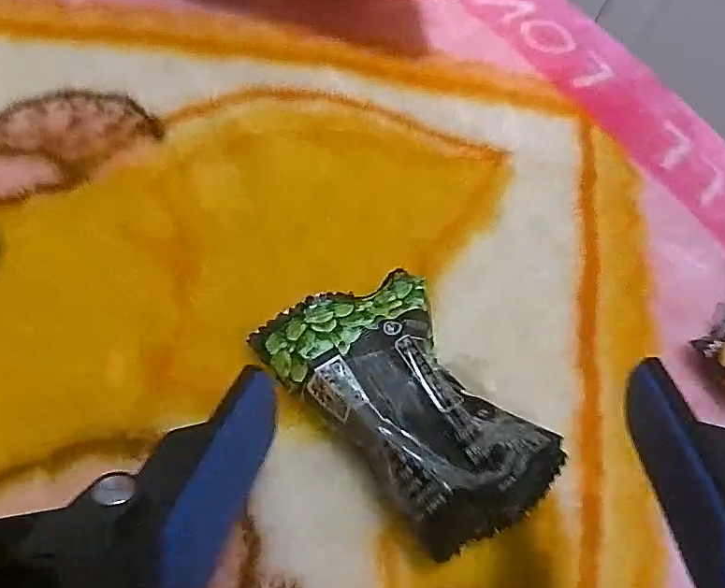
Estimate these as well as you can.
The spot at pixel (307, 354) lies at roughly 6 in from the camera.
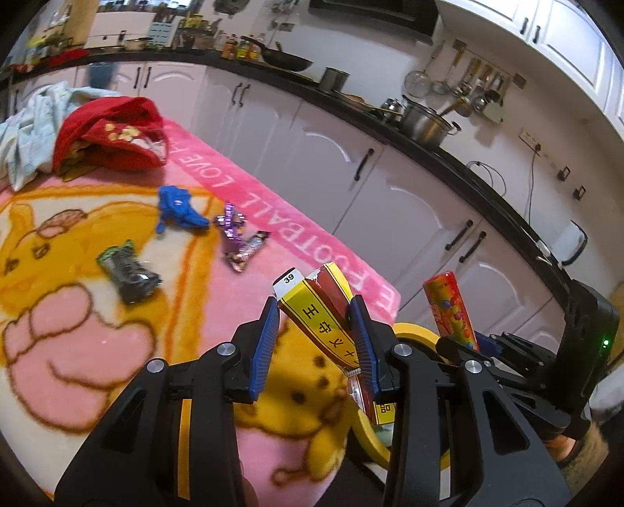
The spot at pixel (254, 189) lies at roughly 16 in from the camera.
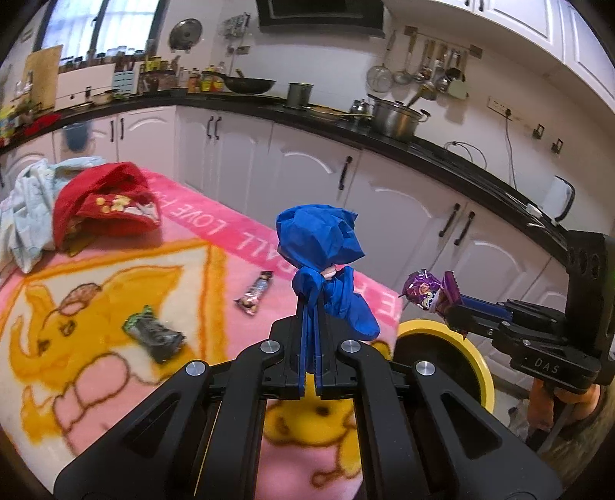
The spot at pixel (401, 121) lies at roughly 35 in from the camera.
